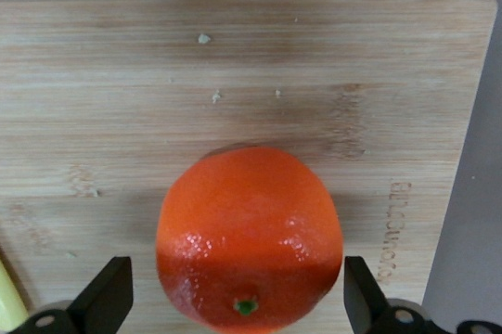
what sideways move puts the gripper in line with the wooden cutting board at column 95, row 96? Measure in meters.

0.060 meters to the left to line up with the wooden cutting board at column 95, row 96.

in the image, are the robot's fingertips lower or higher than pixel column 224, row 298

The robot's fingertips are higher in the image.

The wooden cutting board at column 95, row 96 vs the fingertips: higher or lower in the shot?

The wooden cutting board at column 95, row 96 is higher in the shot.

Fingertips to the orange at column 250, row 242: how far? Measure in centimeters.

5.2 centimeters.

